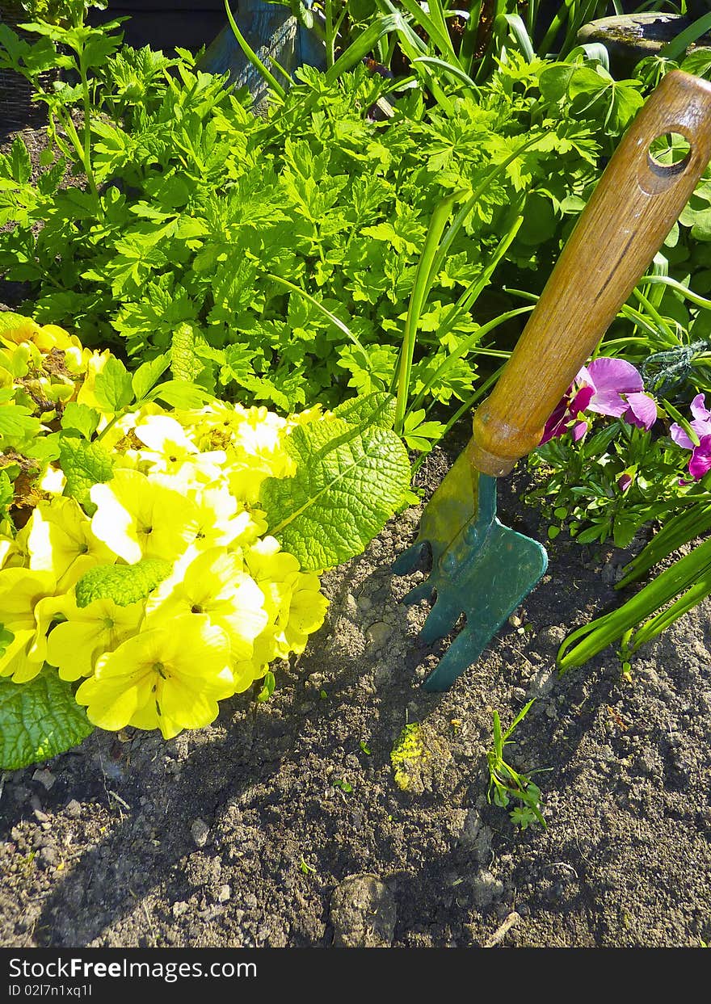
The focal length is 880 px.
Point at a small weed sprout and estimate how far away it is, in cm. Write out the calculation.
Pixel: (512, 779)
Edges: (496, 711), (523, 829)
Apparent size = sqrt((523 - 496)^2 + (829 - 711)^2) = 121 px
Real size ≈ 5.0 cm
Distance = focal length * real size / apparent size = 880 * 5.0 / 121 = 36.4 cm
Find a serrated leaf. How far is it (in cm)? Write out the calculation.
Pixel: (337, 491)
Edges: (286, 549), (387, 429)
Apparent size = sqrt((387 - 286)^2 + (549 - 429)^2) = 157 px
Real size ≈ 5.9 cm
Distance = focal length * real size / apparent size = 880 * 5.9 / 157 = 33.1 cm
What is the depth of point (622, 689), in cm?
39.6
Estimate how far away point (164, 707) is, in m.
0.296
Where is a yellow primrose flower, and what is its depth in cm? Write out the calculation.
Pixel: (161, 678)
Edges: (86, 707), (227, 653)
Apparent size = sqrt((227 - 86)^2 + (707 - 653)^2) = 151 px
Real size ≈ 5.0 cm
Distance = focal length * real size / apparent size = 880 * 5.0 / 151 = 29.1 cm
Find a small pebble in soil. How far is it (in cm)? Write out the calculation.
Pixel: (363, 913)
Edges: (360, 875), (364, 947)
Apparent size = sqrt((364 - 360)^2 + (947 - 875)^2) = 72 px
Real size ≈ 2.7 cm
Distance = focal length * real size / apparent size = 880 * 2.7 / 72 = 33.0 cm
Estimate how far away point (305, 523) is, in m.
0.328
